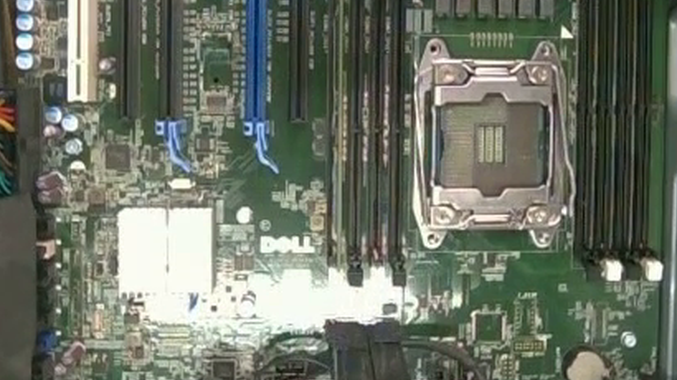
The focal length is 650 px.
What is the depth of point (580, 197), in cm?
32.8
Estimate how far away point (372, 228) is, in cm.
32.3
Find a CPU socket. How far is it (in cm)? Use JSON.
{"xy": [491, 156], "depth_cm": 32.5}
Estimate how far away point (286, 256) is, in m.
0.323
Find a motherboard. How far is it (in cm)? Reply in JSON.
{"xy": [352, 85], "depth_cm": 32.2}
